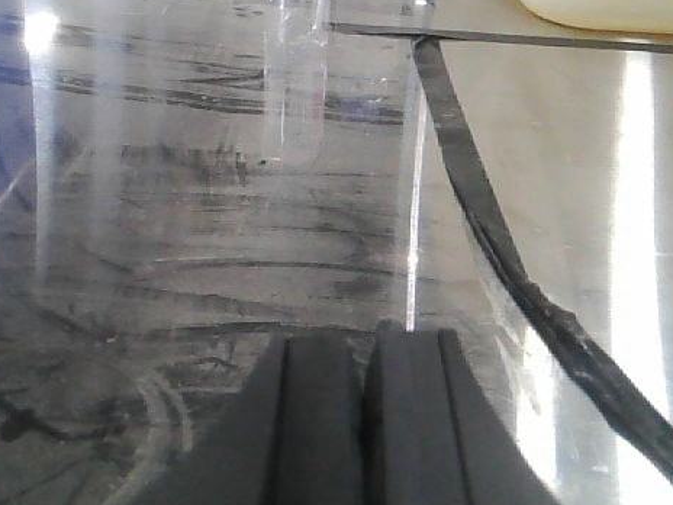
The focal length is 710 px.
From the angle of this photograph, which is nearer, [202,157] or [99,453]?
[99,453]

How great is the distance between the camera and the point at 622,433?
0.17m

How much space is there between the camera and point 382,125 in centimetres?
30.7

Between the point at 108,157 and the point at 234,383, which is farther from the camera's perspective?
the point at 108,157

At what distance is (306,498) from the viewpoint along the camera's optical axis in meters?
0.08

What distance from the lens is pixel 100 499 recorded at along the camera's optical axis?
152 millimetres

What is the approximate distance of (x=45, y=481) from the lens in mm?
155

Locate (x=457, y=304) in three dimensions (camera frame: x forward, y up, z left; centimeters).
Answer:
(21.2, -1.5, -3.6)

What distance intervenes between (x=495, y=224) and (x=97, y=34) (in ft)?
0.78

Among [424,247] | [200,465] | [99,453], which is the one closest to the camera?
[200,465]

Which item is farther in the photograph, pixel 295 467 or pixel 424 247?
pixel 424 247

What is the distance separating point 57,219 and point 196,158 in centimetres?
5.9

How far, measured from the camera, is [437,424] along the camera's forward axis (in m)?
0.08

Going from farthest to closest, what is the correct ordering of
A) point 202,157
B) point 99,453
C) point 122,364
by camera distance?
point 202,157, point 122,364, point 99,453

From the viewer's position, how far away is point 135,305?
0.666 ft

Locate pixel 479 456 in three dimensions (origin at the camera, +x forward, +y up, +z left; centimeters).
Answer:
(7.9, -2.2, -1.6)

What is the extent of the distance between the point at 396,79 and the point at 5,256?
20.7 centimetres

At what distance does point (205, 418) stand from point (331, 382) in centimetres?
8.9

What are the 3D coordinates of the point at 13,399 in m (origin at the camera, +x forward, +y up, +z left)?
(0.172, -0.034, 0.075)

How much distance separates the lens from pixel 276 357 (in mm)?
99

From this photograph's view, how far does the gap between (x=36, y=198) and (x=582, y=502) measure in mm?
189

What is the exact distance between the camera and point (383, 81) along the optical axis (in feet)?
1.14

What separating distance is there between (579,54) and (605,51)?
0.02m
